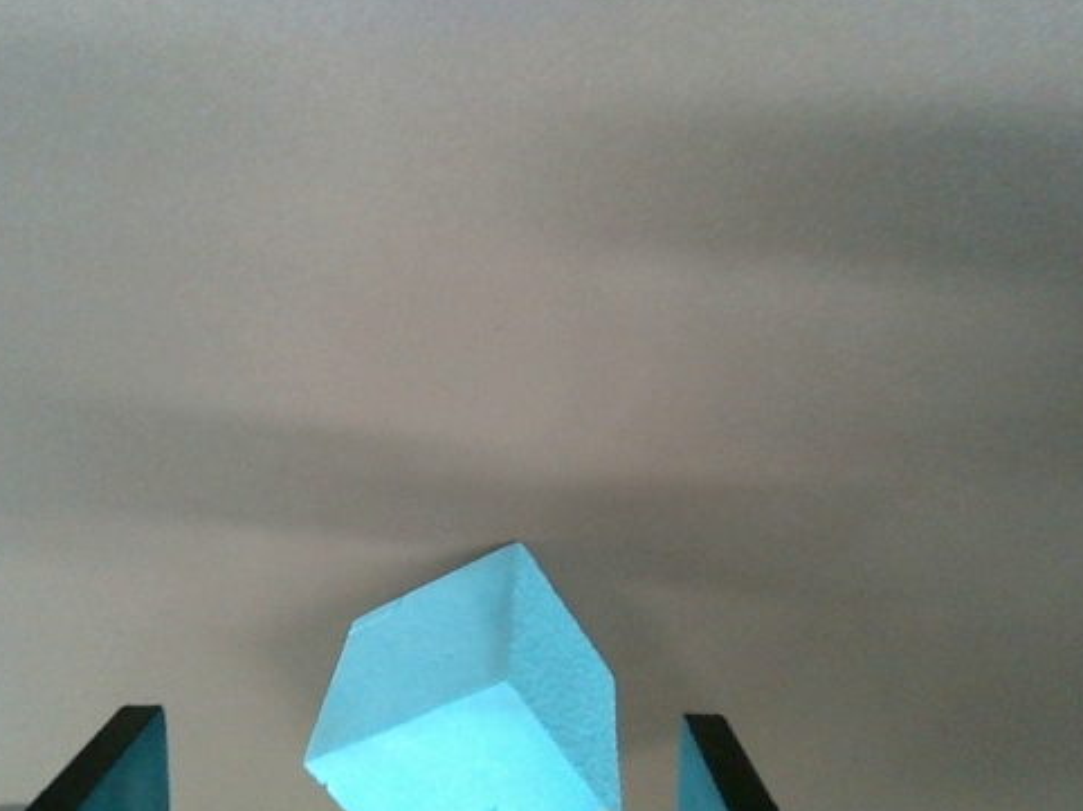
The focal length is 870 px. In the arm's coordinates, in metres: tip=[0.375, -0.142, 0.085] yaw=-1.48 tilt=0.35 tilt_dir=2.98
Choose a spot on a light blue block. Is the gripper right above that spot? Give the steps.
Light blue block: at (468, 724)
Going straight down, the gripper lands at: (471, 508)
Gap right in the picture ≈ 0.004 m
Gap up in the picture ≈ -0.021 m
Picture right, in the arm's axes = (cos(yaw), sin(yaw)) = (cos(-1.48), sin(-1.48)) = (0.091, -0.996)
Picture up, in the arm's axes = (-sin(yaw), cos(yaw)) = (0.996, 0.091)
Move = gap right × picture right + gap up × picture up = 0.004 × (0.091, -0.996) + (-0.021) × (0.996, 0.091) = (-0.021, -0.006) m
Goal = tip + move = (0.375, -0.142) + (-0.021, -0.006) = (0.354, -0.148) m
Distance to move = √((-0.021)² + (-0.006)²) = 0.022 m
Lined up (within 0.02 m)? 0.022 ≥ 0.02, so no
